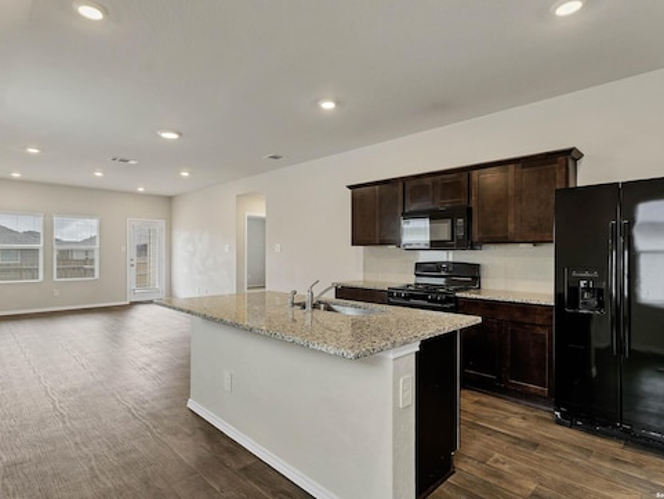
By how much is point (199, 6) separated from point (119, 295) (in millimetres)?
8013

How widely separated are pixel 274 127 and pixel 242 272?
150 inches

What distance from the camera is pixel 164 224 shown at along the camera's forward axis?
9441mm

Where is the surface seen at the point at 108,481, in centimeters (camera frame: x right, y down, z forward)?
(-123, 128, 217)

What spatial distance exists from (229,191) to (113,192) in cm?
302

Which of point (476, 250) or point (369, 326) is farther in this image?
point (476, 250)

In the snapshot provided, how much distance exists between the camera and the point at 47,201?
25.3 ft

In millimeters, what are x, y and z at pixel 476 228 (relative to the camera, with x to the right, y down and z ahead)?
(1332, -192, 3795)

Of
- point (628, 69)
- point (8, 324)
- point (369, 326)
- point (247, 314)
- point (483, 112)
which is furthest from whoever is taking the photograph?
point (8, 324)

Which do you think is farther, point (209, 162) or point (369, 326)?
point (209, 162)

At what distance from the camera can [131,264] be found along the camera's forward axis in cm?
893

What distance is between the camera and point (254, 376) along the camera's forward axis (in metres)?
2.49

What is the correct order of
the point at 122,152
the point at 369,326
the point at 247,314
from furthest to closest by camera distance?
the point at 122,152
the point at 247,314
the point at 369,326

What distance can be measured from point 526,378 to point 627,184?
1588 mm

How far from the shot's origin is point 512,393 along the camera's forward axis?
341 cm

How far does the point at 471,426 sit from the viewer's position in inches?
115

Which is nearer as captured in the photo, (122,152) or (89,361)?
(89,361)

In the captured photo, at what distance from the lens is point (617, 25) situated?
2.47 metres

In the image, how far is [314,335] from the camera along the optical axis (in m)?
1.86

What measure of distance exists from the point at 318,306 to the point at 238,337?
0.65m

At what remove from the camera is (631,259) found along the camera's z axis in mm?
2680

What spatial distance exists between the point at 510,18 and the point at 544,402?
9.07ft

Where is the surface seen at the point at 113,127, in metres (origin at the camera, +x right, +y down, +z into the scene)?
(-2.29, -1.27, 4.13)
